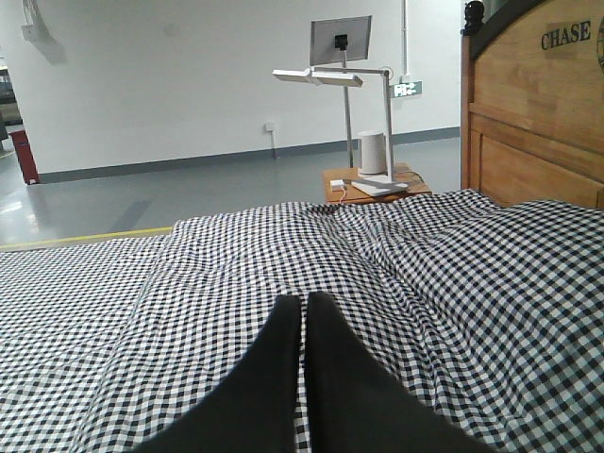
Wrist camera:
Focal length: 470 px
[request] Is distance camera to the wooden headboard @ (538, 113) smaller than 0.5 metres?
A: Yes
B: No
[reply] B
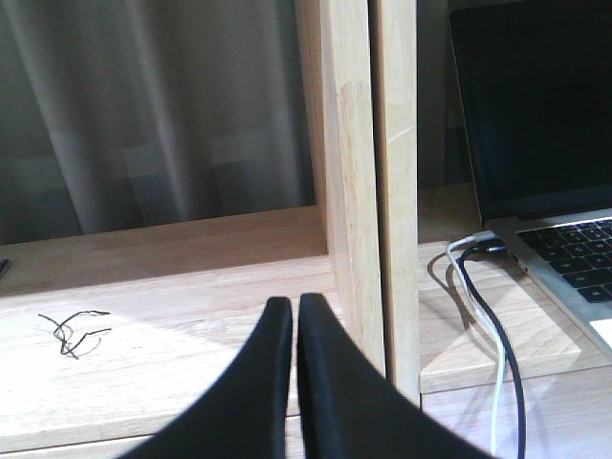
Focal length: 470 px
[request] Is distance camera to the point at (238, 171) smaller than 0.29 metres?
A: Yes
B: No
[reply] B
